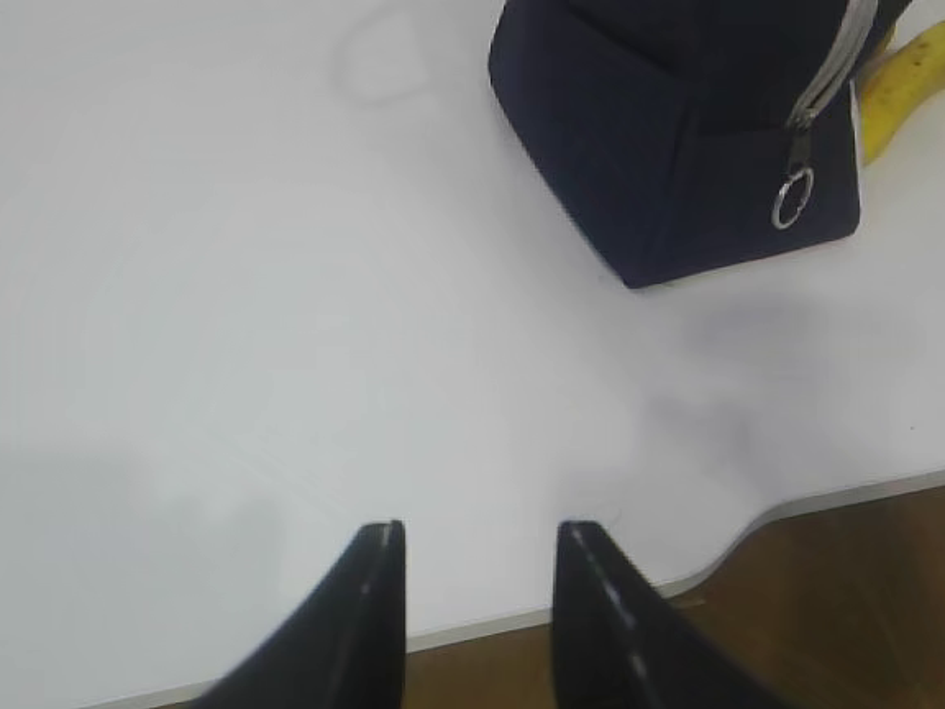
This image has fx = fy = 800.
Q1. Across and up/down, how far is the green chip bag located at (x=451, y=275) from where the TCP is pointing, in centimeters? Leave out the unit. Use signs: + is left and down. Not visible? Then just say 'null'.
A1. null

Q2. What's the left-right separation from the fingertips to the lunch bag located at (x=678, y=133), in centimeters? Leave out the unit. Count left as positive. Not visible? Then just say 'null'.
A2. -9

